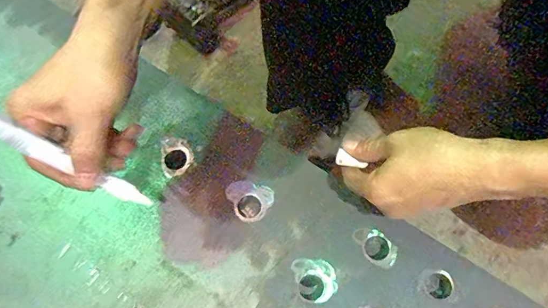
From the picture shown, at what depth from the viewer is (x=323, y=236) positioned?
40.2 cm

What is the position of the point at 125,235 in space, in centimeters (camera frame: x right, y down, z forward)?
(-15.3, 8.5, 41.1)

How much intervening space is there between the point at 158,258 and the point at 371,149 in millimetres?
236

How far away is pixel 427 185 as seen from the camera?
301 mm

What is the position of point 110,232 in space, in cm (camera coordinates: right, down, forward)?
(-16.8, 8.2, 41.3)

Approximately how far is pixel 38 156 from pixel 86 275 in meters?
0.164

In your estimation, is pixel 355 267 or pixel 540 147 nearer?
pixel 540 147

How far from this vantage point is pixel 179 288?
38.7 cm

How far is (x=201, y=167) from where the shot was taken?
17.50 inches

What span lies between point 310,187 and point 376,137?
0.106m

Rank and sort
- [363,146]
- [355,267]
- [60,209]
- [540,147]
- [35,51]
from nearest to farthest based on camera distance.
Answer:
[540,147]
[363,146]
[355,267]
[60,209]
[35,51]

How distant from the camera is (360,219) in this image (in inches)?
15.91

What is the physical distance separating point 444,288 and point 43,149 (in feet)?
1.191

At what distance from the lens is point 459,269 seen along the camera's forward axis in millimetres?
376

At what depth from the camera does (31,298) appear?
39.1 cm

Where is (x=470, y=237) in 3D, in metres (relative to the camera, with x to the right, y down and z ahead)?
(0.278, 0.117, 0.540)

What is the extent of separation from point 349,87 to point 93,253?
31.3 centimetres

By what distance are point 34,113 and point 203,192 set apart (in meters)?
0.185

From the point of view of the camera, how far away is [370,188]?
1.058ft

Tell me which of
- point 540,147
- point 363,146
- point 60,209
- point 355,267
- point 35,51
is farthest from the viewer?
point 35,51

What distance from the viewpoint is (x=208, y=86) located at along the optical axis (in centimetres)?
67.4

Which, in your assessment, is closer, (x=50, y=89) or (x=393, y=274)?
(x=50, y=89)
